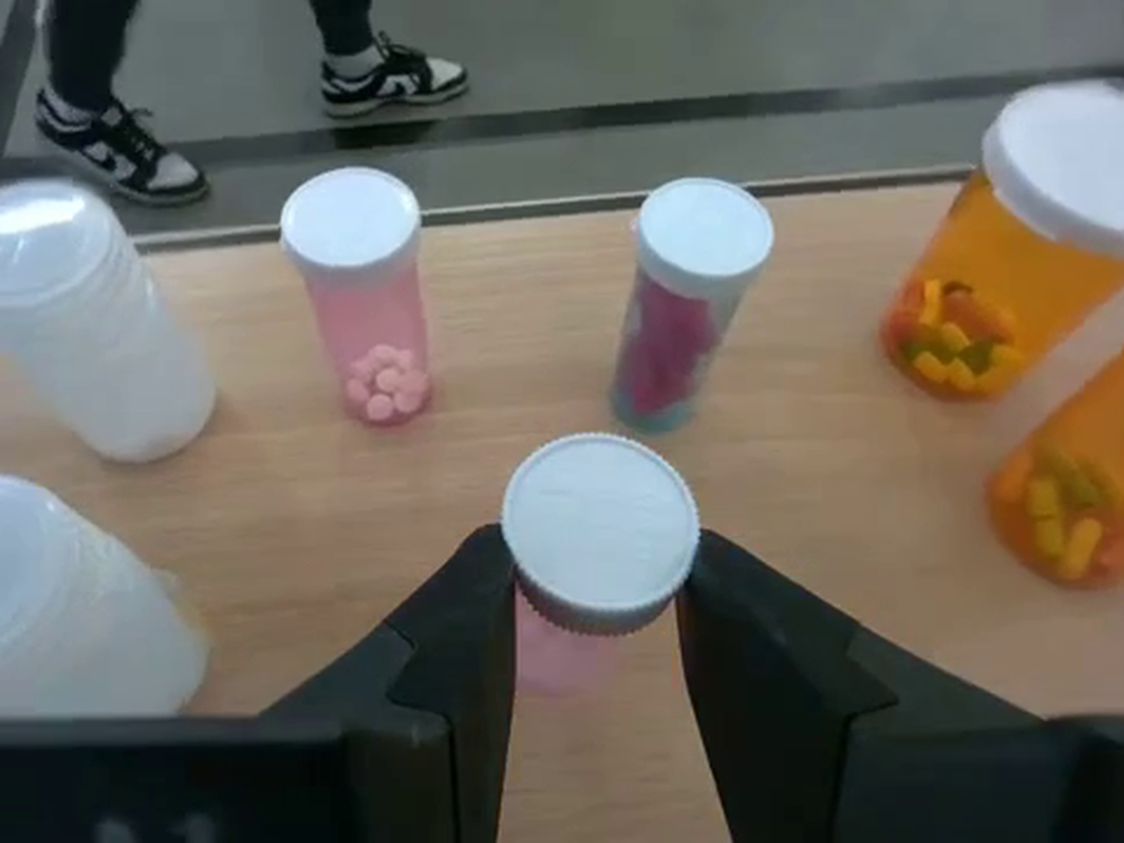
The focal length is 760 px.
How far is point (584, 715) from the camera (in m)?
0.16
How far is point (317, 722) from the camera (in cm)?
3.6
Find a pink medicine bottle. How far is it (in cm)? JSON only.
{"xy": [595, 544], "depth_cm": 9.2}
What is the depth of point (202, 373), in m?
0.18
